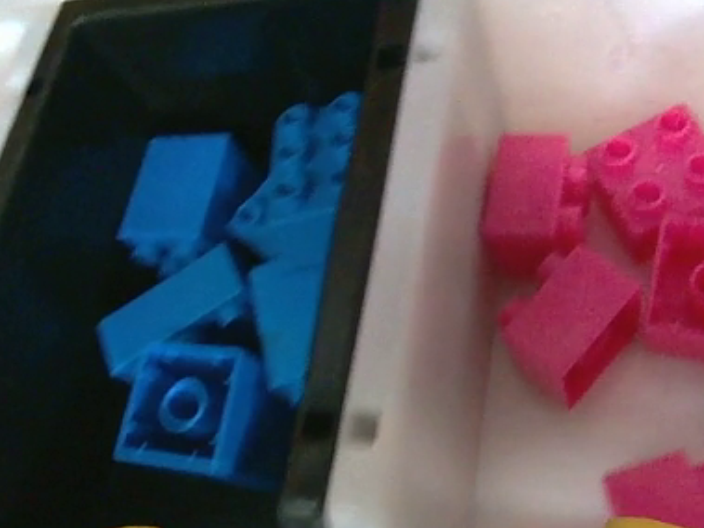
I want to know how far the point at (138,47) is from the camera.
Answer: Close to 23.0 cm.
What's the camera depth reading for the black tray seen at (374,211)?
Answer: It's about 16.0 cm away.
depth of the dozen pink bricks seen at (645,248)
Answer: Its depth is about 19.9 cm.
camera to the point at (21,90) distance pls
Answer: The point at (21,90) sits about 22.2 cm away.
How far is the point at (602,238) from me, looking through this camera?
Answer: Roughly 21.0 cm.
